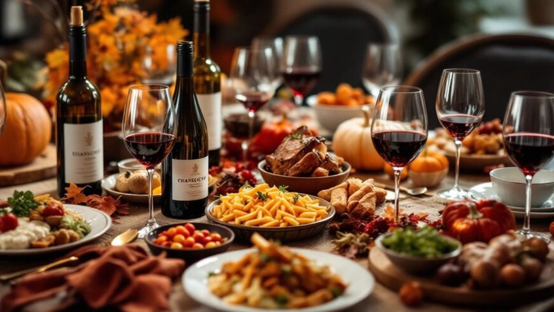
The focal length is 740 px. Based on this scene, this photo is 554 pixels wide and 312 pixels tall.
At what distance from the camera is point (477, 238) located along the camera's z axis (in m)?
1.29

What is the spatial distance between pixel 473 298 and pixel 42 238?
72cm

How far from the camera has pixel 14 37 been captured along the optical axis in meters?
4.85

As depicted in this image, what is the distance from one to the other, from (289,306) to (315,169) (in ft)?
2.05

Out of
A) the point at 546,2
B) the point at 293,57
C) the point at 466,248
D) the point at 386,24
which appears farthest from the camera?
the point at 546,2

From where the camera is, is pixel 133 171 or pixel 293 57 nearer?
pixel 133 171

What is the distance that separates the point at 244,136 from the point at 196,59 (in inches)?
11.9

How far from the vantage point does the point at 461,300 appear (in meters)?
1.11

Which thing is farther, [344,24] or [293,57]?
[344,24]

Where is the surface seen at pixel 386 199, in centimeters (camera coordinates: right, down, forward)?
(24, 10, 166)

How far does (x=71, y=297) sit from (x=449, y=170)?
1.13 meters

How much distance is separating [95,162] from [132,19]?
0.62 metres

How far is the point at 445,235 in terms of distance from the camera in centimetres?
133

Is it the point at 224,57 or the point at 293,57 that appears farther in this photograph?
the point at 224,57

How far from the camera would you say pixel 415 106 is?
1.40 m

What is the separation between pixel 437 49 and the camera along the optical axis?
4.45 meters

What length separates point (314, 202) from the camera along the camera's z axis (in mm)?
1464

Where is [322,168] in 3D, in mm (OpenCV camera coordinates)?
(100, 27, 1634)

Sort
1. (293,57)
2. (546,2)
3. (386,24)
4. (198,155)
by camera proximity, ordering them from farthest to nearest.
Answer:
1. (546,2)
2. (386,24)
3. (293,57)
4. (198,155)

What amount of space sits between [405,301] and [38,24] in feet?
14.4

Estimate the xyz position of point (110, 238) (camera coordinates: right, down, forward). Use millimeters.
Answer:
(-316, 157, 1390)

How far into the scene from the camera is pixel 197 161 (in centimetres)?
147

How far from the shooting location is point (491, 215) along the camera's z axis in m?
1.32
